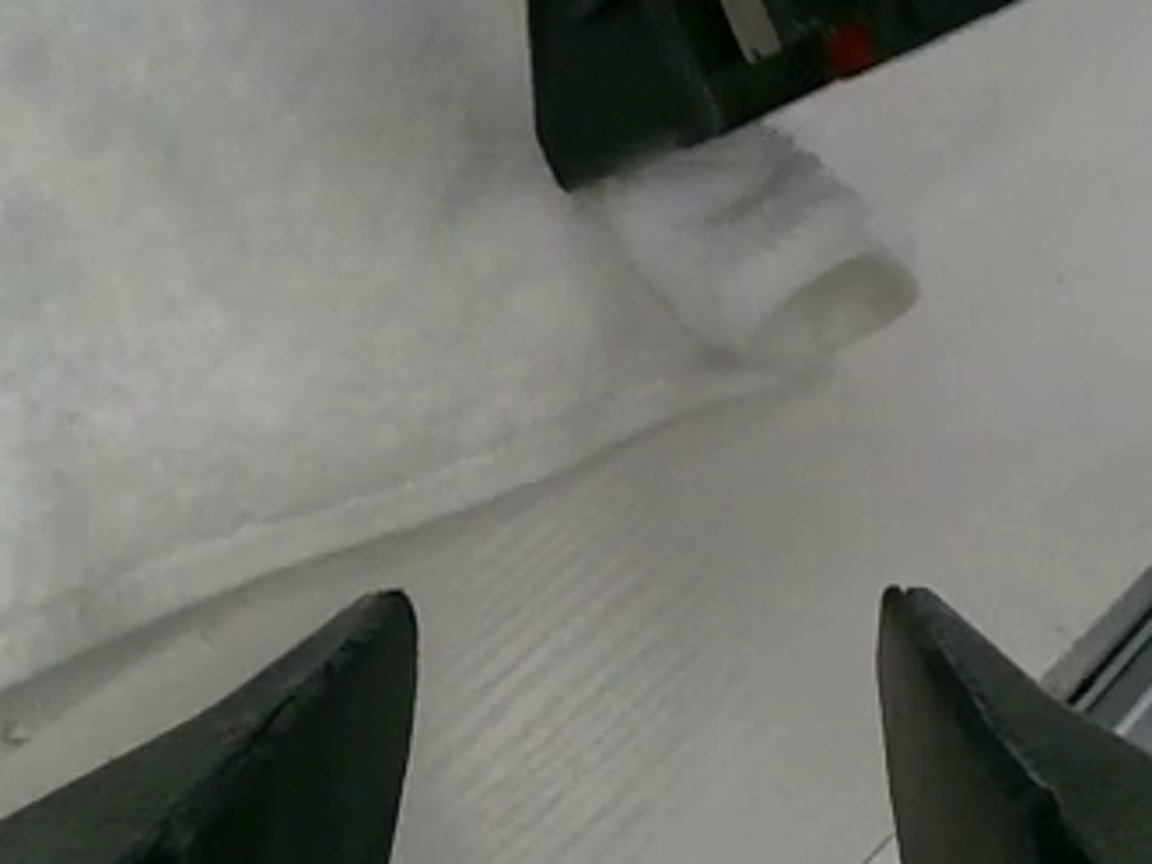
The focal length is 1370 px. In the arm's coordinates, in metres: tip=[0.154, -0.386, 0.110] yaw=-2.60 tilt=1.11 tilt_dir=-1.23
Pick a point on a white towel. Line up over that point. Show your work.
White towel: at (85, 246)
Spot straight below the gripper: (461, 656)
Offset right in the image ≈ -0.066 m
Offset up in the image ≈ 0.064 m
Image right, in the arm's axes = (cos(yaw), sin(yaw)) = (cos(-2.60), sin(-2.60)) = (-0.857, -0.516)
Image up, in the arm's axes = (-sin(yaw), cos(yaw)) = (0.516, -0.857)
Move = offset right · image right + offset up · image up = -0.066 · (-0.857, -0.516) + 0.064 · (0.516, -0.857) = (0.090, -0.021) m
Target = tip + move = (0.154, -0.386) + (0.090, -0.021) = (0.244, -0.407) m
Length of the move = √(0.090² + (-0.021)²) = 0.092 m
Lined up before moving (within 0.02 m)? 0.092 ≥ 0.02, so no
